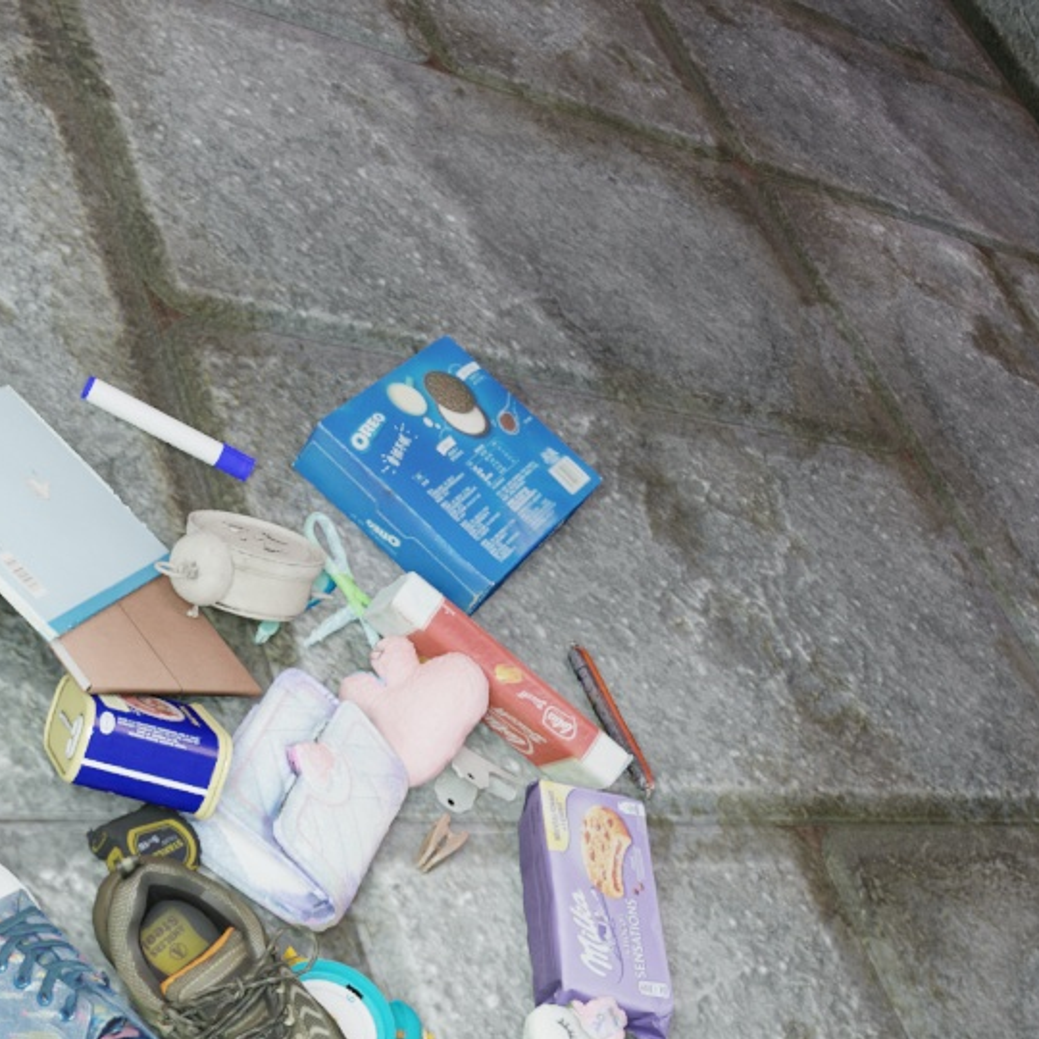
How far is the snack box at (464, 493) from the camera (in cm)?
151.0
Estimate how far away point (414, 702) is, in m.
1.26
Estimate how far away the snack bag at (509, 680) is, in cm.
134.1
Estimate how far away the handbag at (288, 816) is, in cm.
119.2
